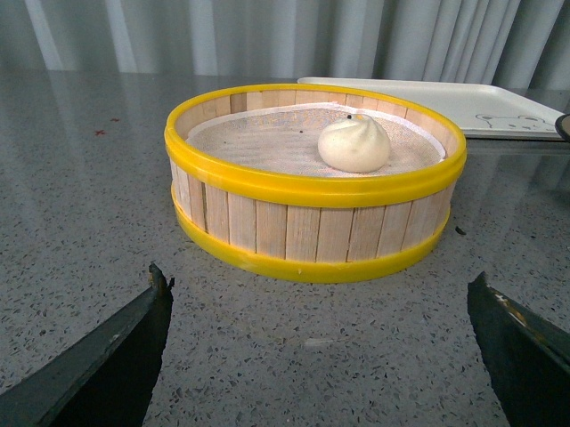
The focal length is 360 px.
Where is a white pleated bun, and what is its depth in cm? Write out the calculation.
Pixel: (354, 145)
Opposite edges: (318, 143), (390, 143)
Size in the image = 390 - 318 = 72 px
Actual size: about 5.6 cm
Depth = focal length * actual size / size in the image = 360 * 5.6 / 72 = 28.0 cm
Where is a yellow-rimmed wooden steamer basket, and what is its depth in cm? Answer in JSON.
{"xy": [312, 227], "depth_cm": 18.9}
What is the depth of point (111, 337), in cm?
7.4
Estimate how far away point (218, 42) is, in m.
0.676
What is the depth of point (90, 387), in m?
0.065
